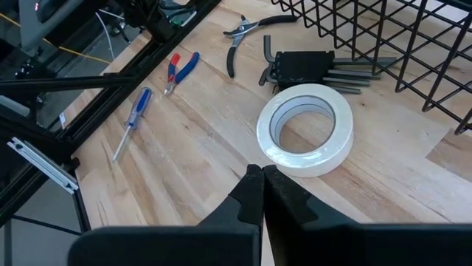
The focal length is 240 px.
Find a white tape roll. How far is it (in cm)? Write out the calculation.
Position in the image: (307, 97)
Edge pixels: (257, 130), (352, 130)
Apparent size = 352 − 257 = 95 px
Physical size ≈ 11.2 cm
Distance = focal length × physical size ÷ apparent size = 240 × 11.2 ÷ 95 = 28.3 cm
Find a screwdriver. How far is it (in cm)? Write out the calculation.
Position in the image: (141, 102)
Edge pixels: (113, 161), (148, 88)
Apparent size = √((148 − 113)² + (161 − 88)²) = 81 px
Physical size ≈ 16.6 cm
Distance = focal length × physical size ÷ apparent size = 240 × 16.6 ÷ 81 = 49.2 cm
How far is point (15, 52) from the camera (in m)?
2.783
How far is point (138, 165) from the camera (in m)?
0.434
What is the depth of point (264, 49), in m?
0.421
